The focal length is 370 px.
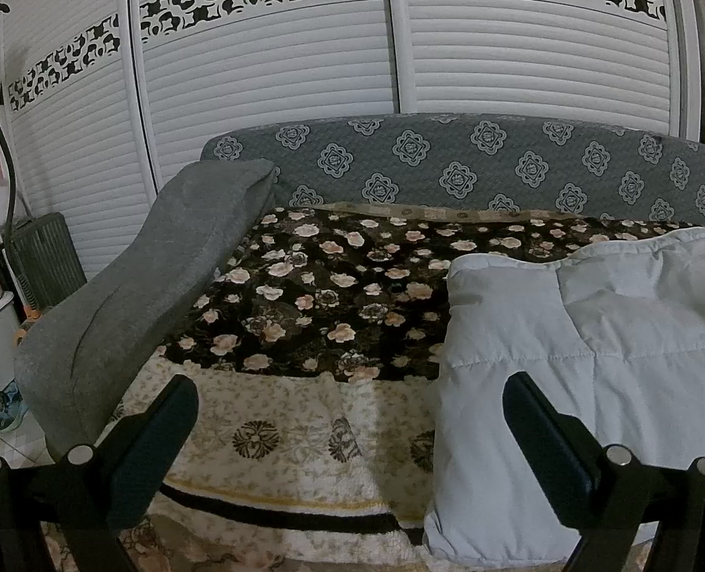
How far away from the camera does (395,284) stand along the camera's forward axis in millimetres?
551

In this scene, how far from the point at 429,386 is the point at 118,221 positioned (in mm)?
1186

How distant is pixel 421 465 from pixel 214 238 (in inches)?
16.81

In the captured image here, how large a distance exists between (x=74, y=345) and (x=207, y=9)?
3.230 feet

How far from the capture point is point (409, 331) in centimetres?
46.1

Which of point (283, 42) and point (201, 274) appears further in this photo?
point (283, 42)

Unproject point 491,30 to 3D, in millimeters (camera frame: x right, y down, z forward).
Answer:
(379, -696, 793)

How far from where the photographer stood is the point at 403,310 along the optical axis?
19.57 inches

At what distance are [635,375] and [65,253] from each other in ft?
5.348

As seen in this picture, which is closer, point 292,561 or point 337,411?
point 292,561

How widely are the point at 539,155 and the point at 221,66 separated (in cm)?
87.2

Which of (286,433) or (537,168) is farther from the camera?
(537,168)

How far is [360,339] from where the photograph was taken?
0.451m

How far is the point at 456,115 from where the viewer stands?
2.443 ft

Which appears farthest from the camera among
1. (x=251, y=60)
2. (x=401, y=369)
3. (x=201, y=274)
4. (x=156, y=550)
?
(x=251, y=60)

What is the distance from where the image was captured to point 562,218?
74.1cm

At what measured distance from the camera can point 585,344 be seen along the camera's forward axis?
0.216m

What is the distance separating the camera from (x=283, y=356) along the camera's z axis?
1.399 ft

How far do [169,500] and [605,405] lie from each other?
13.64 inches

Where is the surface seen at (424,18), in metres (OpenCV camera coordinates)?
(0.195, -0.716, 0.802)

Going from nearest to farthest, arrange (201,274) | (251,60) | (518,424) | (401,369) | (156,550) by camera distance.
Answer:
(518,424), (156,550), (401,369), (201,274), (251,60)

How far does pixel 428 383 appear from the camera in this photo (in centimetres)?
38.5

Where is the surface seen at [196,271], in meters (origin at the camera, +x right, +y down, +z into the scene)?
(-0.219, -0.021, 0.493)
